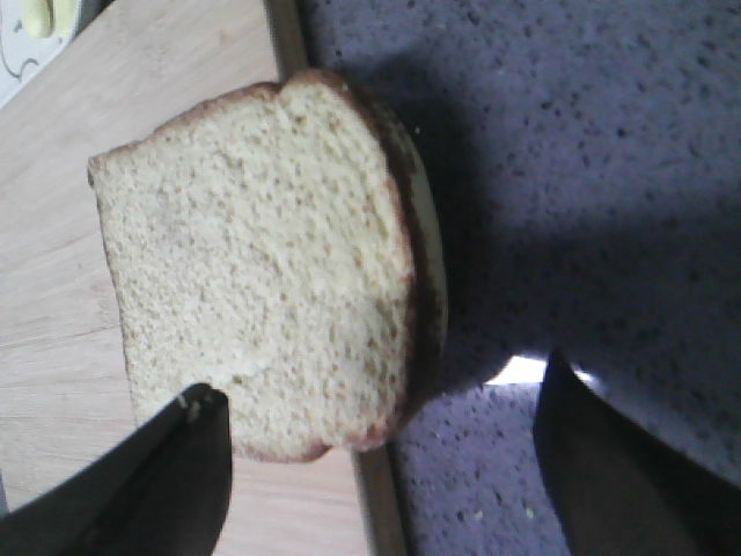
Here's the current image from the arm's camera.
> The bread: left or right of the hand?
left
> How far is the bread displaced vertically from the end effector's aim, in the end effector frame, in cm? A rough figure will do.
up 2
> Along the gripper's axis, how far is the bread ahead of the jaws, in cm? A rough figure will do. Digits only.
6
